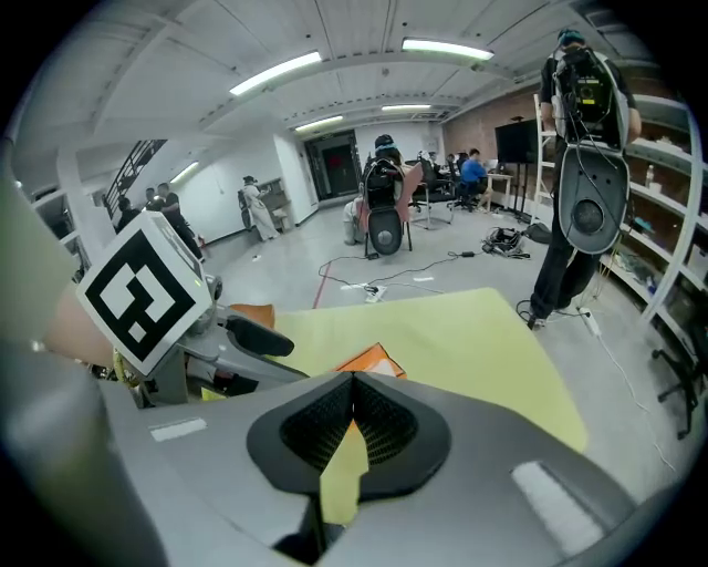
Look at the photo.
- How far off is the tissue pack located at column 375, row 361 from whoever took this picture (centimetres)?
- It's roughly 27.2cm from the lens.
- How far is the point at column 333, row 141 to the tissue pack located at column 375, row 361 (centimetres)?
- Roughly 606.1cm in a straight line.
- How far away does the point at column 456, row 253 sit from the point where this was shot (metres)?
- It's roughly 1.526m from the lens.
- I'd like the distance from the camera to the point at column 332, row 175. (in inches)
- Around 186.5in.
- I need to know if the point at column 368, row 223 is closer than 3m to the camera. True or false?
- True.
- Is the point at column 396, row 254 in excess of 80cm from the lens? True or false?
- True.
